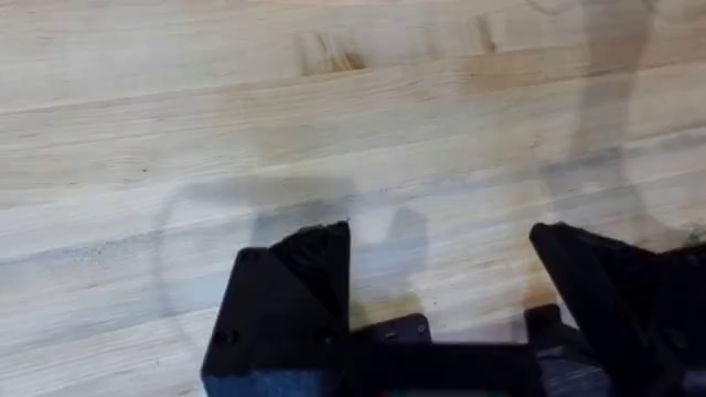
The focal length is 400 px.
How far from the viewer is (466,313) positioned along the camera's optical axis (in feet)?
1.585

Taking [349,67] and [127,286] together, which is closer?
[127,286]

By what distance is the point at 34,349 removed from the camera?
393mm

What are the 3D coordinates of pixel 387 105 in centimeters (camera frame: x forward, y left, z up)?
(46.0, -4.3, 11.2)

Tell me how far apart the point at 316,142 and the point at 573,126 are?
0.327 m

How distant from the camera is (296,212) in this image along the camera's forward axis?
44.2cm

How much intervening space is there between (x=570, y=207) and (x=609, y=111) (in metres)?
0.136

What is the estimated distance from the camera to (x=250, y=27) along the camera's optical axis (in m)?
0.430

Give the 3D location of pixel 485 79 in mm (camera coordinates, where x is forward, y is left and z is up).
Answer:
(484, -164, 148)

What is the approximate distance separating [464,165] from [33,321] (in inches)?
18.99

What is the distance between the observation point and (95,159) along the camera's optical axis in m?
0.402

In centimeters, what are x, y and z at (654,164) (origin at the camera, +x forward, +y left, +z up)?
(53.3, -40.5, 5.0)

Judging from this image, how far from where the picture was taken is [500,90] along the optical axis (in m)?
0.488

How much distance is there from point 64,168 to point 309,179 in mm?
242

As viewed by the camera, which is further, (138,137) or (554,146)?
(554,146)

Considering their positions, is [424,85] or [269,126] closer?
[269,126]

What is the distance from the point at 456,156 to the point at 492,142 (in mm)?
50

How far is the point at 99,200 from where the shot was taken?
40.3 centimetres

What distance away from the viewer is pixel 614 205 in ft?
1.712

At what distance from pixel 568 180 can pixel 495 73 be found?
16.4cm

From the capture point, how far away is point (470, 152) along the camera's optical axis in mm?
481
